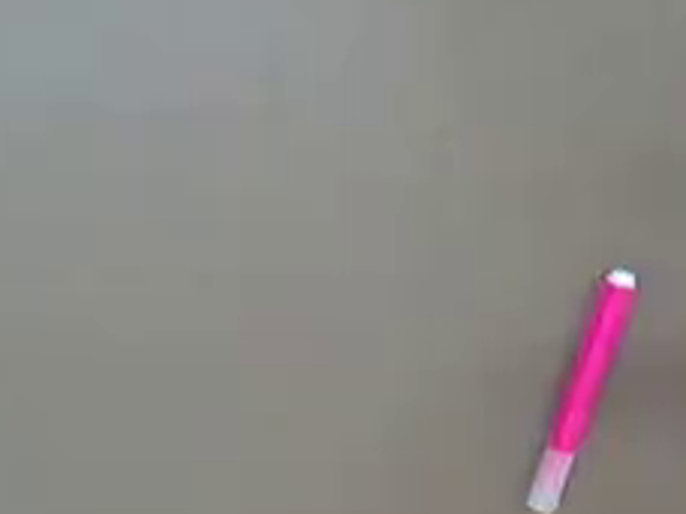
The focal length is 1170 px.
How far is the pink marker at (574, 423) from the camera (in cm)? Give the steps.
Physical size: about 13.3 cm
Edge pixels: (543, 513), (627, 272)
Size in the image = sqrt((627 - 543)^2 + (513 - 272)^2) = 255 px
Depth = focal length * physical size / size in the image = 1170 * 13.3 / 255 = 61.0 cm
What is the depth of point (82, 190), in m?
0.582
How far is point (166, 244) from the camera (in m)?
0.588
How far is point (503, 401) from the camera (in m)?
0.606
